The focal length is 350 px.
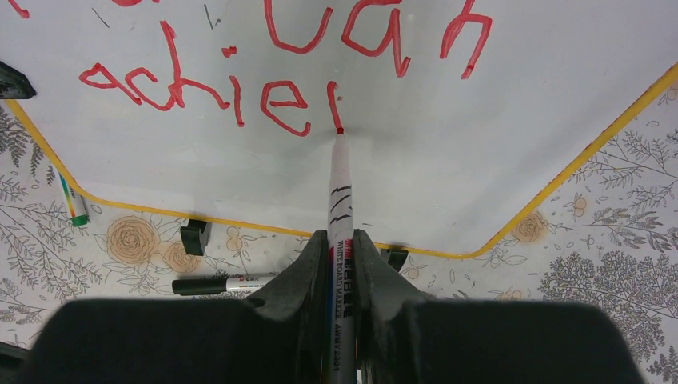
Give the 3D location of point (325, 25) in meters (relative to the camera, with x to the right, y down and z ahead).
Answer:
(-0.006, -0.066, 0.132)

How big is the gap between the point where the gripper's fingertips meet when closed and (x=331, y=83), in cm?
6.8

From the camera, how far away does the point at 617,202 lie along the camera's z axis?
0.998ft

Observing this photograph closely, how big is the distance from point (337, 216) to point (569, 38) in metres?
0.11

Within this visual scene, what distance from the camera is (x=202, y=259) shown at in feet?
0.92

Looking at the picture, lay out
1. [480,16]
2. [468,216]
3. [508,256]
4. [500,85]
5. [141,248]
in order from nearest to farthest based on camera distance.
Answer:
1. [480,16]
2. [500,85]
3. [468,216]
4. [141,248]
5. [508,256]

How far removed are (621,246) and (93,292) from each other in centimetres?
45.5

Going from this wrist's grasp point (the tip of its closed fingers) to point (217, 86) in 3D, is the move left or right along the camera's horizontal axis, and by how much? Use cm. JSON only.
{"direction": "left", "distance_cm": 5.7}

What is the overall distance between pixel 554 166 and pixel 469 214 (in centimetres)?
5.8

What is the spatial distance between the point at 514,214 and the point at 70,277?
13.19 inches

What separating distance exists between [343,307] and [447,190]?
0.13 metres

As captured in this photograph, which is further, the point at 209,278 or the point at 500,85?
the point at 209,278

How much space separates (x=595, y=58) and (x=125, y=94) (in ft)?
0.68

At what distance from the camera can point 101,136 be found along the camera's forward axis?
0.628ft

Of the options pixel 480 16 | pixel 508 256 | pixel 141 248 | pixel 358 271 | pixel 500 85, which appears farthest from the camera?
pixel 508 256

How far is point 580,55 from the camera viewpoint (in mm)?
134

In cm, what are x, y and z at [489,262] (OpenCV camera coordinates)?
(12.9, 5.8, 30.1)

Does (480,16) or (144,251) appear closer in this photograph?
(480,16)

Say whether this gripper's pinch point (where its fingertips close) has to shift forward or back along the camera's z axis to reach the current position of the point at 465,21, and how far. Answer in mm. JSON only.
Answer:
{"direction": "back", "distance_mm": 22}

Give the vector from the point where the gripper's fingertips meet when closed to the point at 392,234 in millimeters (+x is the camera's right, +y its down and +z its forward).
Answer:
(38, 10, 107)

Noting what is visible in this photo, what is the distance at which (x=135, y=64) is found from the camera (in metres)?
0.15

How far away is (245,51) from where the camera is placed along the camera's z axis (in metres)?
0.14

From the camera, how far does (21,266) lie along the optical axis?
0.879ft

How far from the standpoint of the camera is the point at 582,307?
33 mm

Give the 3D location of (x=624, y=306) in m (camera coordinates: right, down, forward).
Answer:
(0.262, 0.103, 0.317)

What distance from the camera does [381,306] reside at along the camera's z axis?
0.07 m

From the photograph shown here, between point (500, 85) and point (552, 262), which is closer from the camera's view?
point (500, 85)
